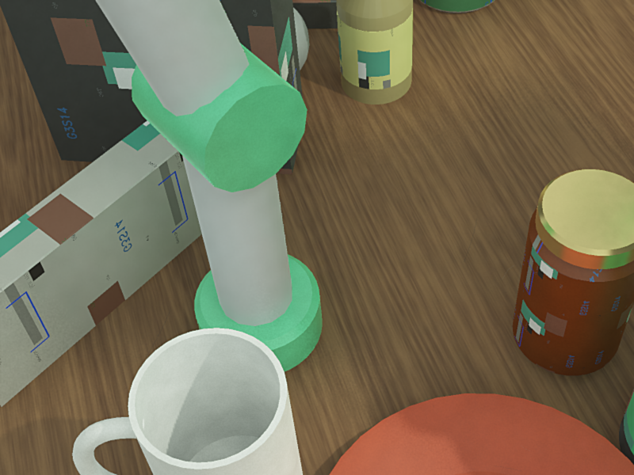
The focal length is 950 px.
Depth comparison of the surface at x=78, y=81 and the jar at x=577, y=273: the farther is the surface at x=78, y=81.
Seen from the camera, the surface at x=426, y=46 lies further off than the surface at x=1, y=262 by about 0.217 m.
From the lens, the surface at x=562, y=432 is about 0.510 m away.
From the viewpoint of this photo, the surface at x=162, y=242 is 0.604 m away.
